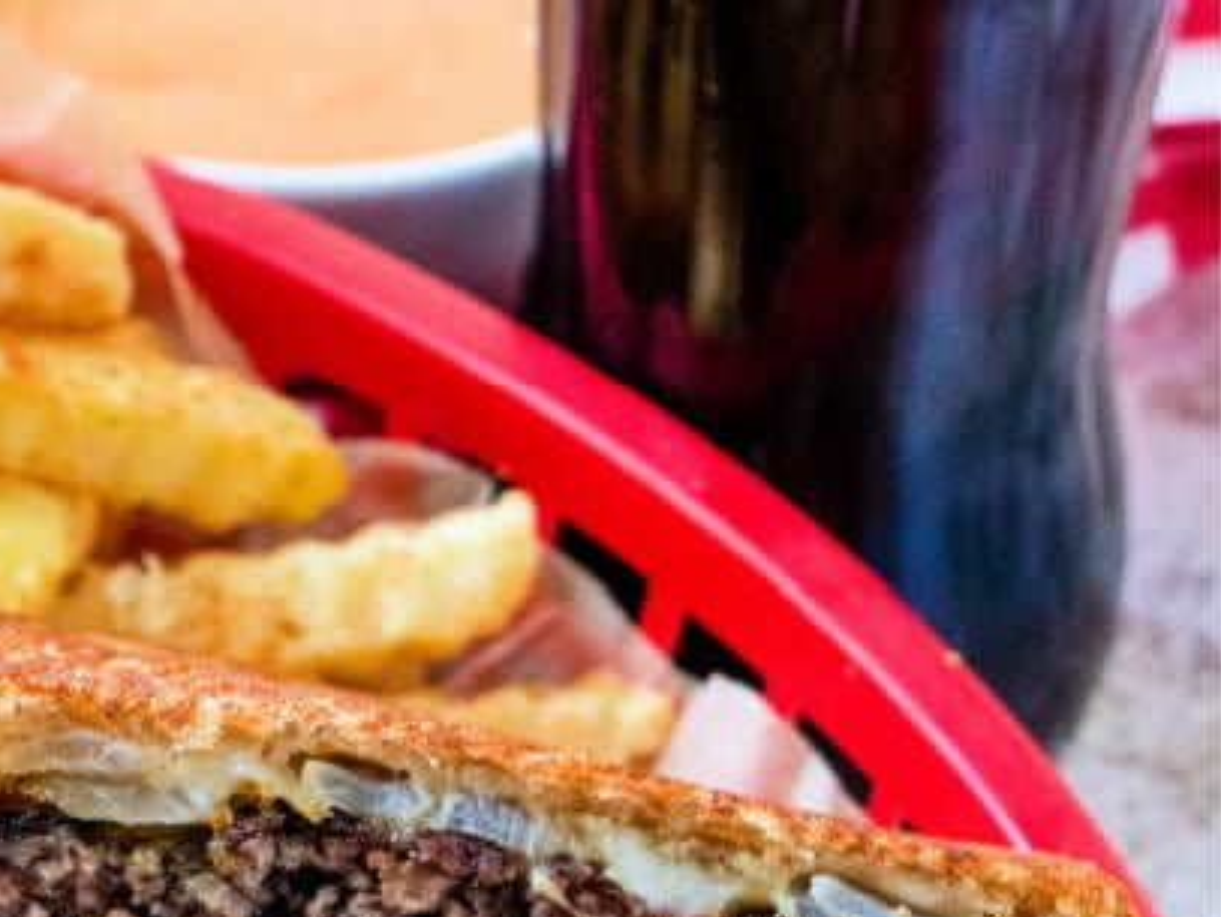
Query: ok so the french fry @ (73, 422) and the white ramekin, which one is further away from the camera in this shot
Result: Measured from the camera, the farther of the french fry @ (73, 422) and the white ramekin is the white ramekin.
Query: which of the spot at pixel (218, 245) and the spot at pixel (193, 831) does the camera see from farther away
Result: Comparing how far the spot at pixel (218, 245) and the spot at pixel (193, 831) are from the camera, the farther is the spot at pixel (218, 245).
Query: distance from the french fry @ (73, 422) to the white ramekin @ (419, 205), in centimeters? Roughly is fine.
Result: As the crow flies, the french fry @ (73, 422) to the white ramekin @ (419, 205) is 11 cm.
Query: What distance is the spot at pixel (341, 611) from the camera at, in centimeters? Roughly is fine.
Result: Seen from the camera, the spot at pixel (341, 611) lies at a depth of 41 cm.
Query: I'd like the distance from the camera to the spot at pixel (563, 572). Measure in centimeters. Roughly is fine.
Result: The depth of the spot at pixel (563, 572) is 46 cm.
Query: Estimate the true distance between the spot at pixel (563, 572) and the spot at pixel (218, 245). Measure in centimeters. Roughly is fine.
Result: In the real scene, the spot at pixel (563, 572) and the spot at pixel (218, 245) are separated by 6 cm, point to point.
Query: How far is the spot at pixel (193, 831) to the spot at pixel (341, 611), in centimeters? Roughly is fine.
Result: In the real scene, the spot at pixel (193, 831) and the spot at pixel (341, 611) are separated by 7 cm, point to point.
